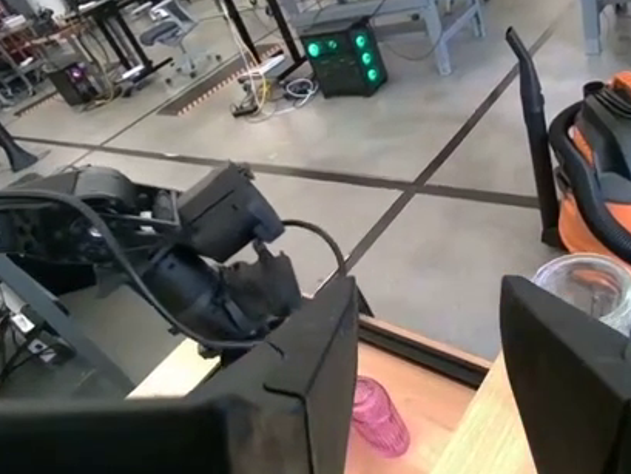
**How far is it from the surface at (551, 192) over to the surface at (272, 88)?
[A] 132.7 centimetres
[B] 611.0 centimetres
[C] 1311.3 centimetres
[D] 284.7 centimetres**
D

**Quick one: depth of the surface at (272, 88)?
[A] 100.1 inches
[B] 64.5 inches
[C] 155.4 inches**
C

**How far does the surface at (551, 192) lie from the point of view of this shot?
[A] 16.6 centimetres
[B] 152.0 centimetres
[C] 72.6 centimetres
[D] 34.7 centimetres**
B

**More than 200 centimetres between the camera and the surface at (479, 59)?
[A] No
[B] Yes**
B

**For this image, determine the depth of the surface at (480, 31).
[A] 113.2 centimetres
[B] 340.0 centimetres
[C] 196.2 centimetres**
B

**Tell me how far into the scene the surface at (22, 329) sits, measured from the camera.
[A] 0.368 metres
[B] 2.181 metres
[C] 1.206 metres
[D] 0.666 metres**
B

